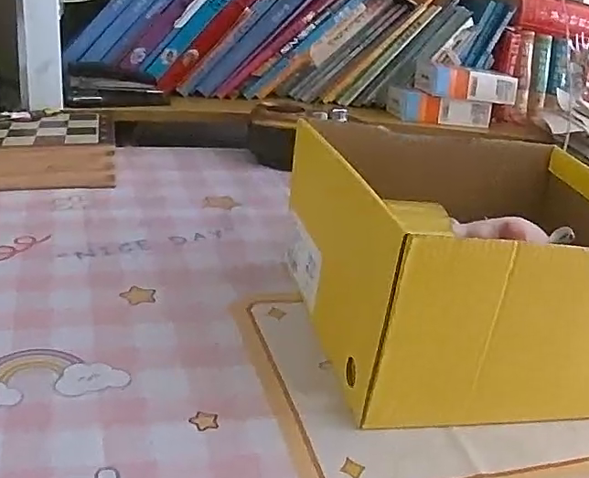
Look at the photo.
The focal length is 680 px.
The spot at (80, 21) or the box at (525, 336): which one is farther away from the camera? the spot at (80, 21)
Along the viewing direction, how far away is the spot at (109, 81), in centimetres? about 80.7cm
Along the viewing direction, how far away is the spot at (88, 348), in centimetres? about 40.3cm
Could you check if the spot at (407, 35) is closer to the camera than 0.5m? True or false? false
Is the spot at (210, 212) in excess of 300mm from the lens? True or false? true
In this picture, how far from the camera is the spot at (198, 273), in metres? about 0.513m
